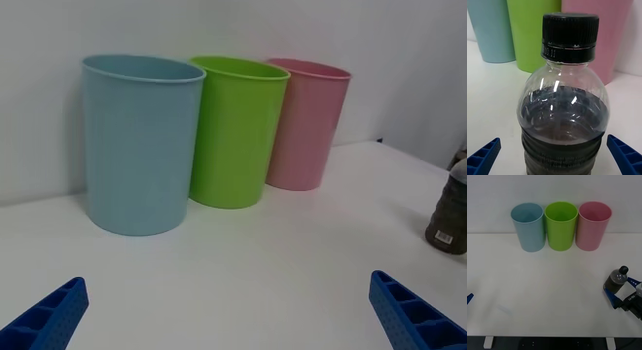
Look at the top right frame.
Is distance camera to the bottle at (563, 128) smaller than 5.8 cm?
Nope
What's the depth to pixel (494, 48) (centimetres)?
49.0
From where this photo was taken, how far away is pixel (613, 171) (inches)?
7.3
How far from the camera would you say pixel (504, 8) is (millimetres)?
440
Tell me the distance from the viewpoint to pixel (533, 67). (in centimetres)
44.2
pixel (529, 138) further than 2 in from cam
Yep
